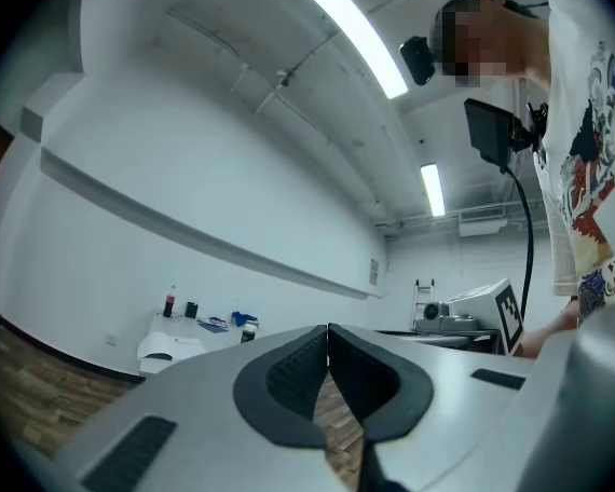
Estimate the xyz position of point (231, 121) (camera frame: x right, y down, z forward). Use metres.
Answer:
(-0.895, -1.414, 1.525)

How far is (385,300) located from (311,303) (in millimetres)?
2321

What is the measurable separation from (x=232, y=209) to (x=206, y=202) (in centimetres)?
25.7

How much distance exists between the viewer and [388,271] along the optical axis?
383.0 cm

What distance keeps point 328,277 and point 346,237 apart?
0.85 meters

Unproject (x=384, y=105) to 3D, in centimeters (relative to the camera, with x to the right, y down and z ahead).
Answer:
(89.9, -171.7, 147.1)

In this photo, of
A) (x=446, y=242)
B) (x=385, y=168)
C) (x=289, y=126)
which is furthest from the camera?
(x=446, y=242)

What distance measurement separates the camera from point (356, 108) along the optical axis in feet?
5.41

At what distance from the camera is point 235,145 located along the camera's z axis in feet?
5.15

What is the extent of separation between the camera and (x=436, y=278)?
2963 mm

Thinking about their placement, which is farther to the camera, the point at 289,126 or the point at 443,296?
the point at 443,296

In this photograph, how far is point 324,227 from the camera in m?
2.45

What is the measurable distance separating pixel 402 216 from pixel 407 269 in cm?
128.8

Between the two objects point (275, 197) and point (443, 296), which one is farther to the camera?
point (443, 296)

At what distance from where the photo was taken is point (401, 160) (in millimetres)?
2143

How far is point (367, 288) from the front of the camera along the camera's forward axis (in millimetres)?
3153

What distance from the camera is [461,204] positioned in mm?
2521

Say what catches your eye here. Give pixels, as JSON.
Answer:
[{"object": "long ceiling light", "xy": [352, 31]}]
